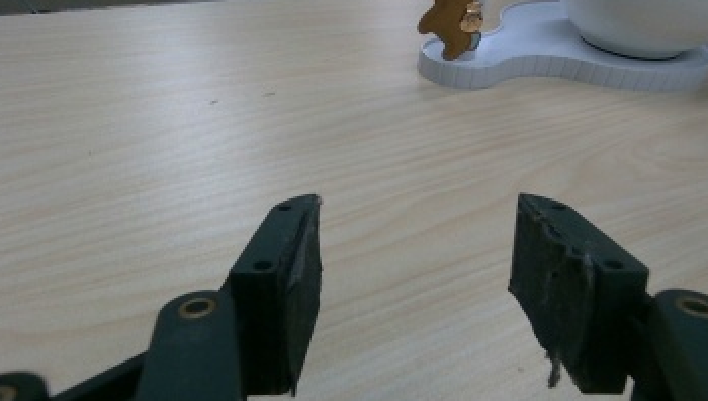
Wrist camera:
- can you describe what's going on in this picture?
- two dark gripper fingers are held open over a pale wood-grain tabletop. near the top right there's a light grey, wavy-edged tray with a white rounded object on it, and a small brown figure at its left end. the middle of the table is mostly empty.
- Is the surface at x=431, y=244 at a shallower depth than the small brown bear charm @ x=450, y=9? Reply YES or NO.
- YES.
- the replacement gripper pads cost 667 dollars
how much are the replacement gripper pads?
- 667 dollars
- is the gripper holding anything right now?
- no, it's empty
- What distance separates the surface at x=435, y=274 from the camera?
- 6.6 in.
- Which is nearest the camera out of the surface at x=235, y=51 and the surface at x=13, y=335?
- The surface at x=13, y=335.
